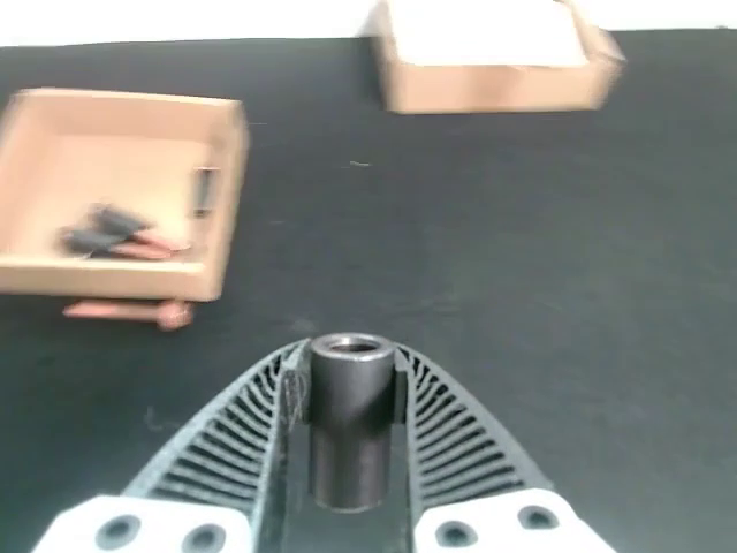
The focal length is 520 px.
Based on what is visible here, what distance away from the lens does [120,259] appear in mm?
353

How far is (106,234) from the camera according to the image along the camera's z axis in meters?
0.355

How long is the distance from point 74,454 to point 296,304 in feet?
0.506

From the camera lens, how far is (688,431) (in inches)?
12.68

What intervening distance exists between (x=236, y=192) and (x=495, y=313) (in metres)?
0.213

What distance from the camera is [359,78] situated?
465mm

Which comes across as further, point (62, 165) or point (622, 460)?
point (62, 165)

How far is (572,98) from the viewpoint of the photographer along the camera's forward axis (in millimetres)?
470

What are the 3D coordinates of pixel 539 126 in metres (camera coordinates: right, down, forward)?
(0.135, -0.130, 0.449)

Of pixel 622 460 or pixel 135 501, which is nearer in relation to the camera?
pixel 135 501

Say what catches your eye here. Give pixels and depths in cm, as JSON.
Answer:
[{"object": "black sleeve", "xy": [349, 422], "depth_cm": 12.1}, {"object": "bolt", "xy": [127, 311], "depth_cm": 34.2}]

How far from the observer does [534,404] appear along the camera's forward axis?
0.326 metres

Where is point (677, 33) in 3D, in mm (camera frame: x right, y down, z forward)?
(303, -249, 532)

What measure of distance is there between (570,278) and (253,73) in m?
0.321

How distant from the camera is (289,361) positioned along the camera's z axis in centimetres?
12.4

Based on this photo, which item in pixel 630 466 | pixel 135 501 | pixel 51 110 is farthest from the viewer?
pixel 51 110

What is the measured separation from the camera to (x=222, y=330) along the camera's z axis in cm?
34.1

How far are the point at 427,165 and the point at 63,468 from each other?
1.049ft
